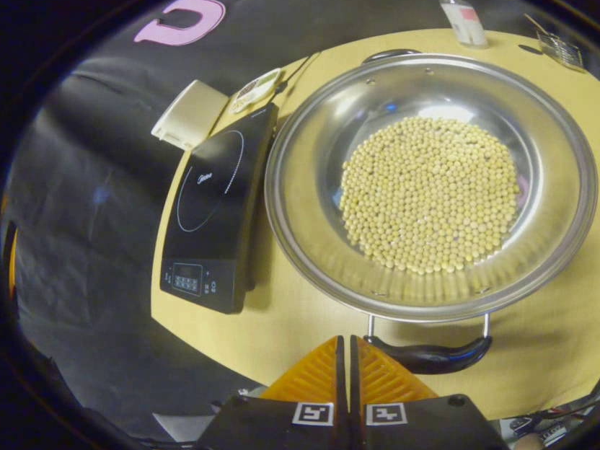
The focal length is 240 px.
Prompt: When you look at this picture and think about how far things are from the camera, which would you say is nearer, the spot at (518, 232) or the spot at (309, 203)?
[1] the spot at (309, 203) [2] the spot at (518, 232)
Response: [2]

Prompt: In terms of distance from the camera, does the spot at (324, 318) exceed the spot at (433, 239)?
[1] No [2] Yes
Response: [2]

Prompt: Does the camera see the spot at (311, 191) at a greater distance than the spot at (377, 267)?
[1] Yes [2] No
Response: [1]

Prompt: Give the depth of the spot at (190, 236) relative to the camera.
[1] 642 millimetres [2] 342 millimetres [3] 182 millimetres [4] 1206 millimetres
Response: [2]

